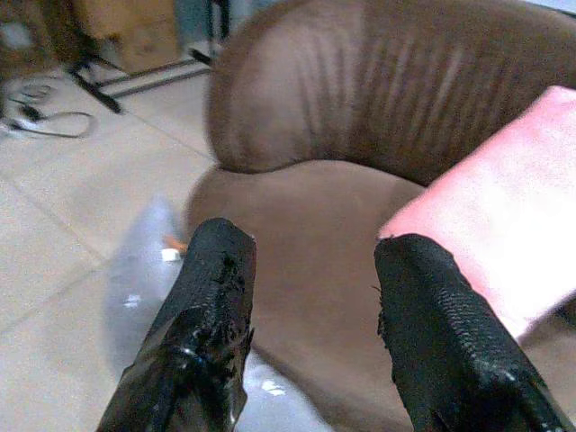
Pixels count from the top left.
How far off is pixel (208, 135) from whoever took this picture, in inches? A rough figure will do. 29 in
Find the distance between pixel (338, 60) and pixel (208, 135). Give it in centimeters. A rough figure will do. 31 cm
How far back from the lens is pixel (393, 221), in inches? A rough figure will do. 25 in
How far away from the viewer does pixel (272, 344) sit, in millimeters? 531 mm
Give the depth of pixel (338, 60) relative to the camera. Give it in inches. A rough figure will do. 30 in
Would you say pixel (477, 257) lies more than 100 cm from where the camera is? no
